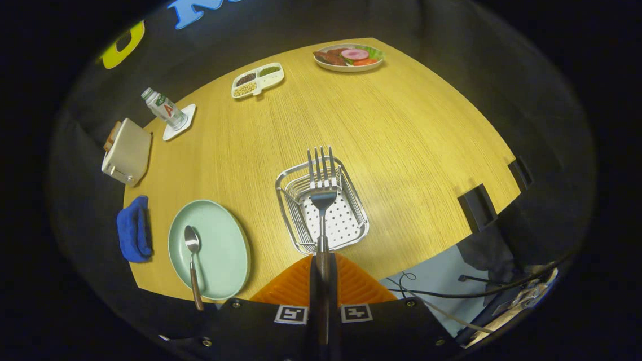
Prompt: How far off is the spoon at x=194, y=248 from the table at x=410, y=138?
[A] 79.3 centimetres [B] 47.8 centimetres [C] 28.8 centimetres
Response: B

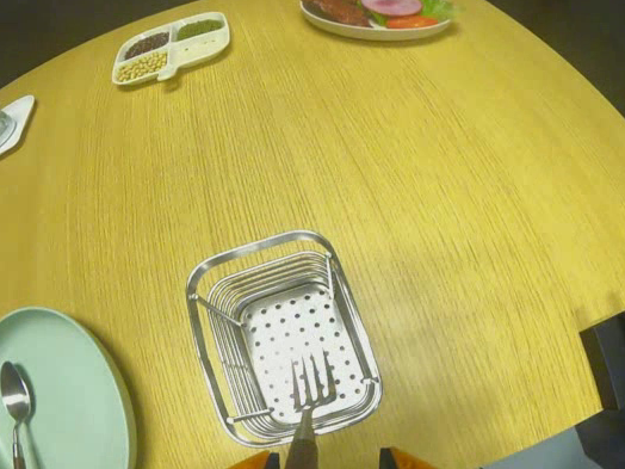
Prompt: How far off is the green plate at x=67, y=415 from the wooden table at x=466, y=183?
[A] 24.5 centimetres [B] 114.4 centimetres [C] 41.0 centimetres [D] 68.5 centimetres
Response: C

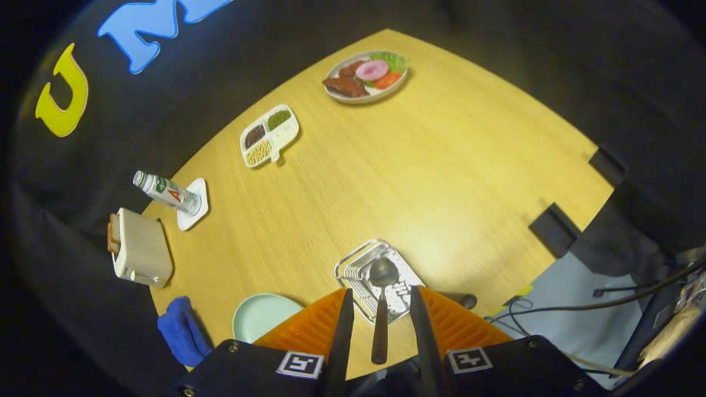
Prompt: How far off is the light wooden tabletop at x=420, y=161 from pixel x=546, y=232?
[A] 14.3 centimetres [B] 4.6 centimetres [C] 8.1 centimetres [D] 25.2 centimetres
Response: D

